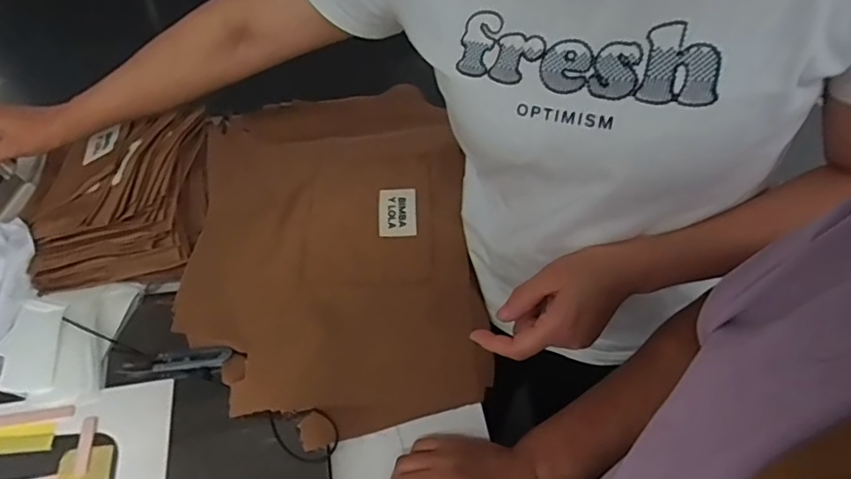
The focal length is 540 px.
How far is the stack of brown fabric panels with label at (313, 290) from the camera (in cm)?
58.7
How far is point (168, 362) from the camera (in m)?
0.507
